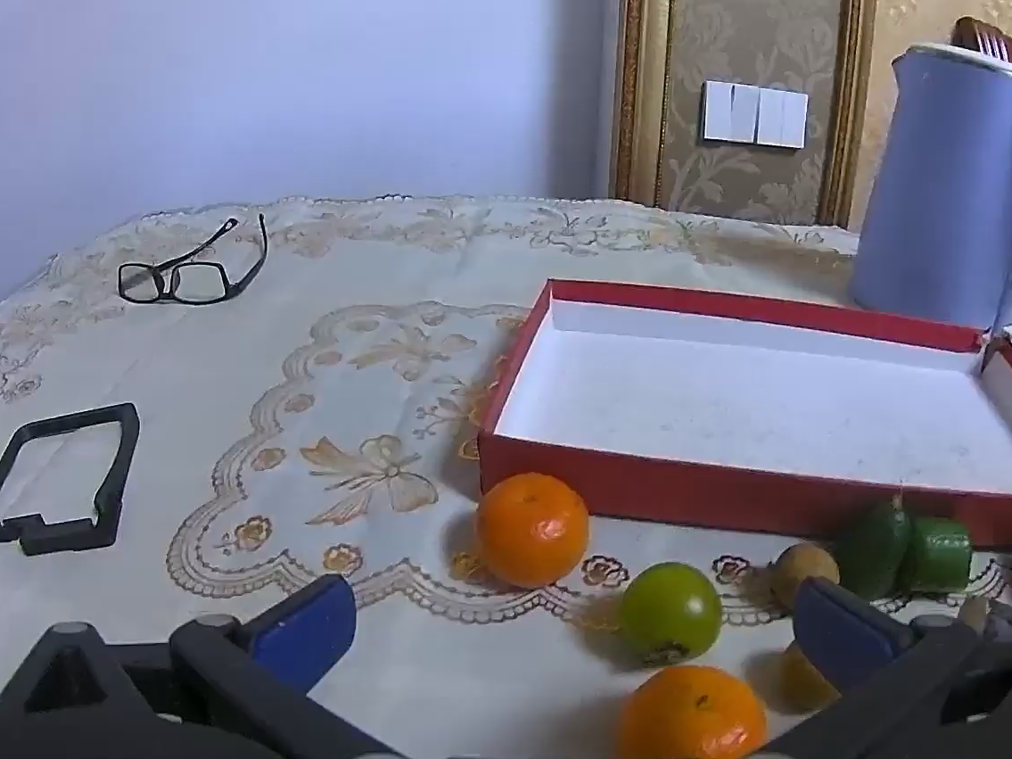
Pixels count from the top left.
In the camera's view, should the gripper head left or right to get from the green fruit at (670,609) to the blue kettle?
right
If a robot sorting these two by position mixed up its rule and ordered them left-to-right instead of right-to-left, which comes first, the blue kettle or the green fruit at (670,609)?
the green fruit
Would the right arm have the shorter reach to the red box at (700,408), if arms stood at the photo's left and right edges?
yes
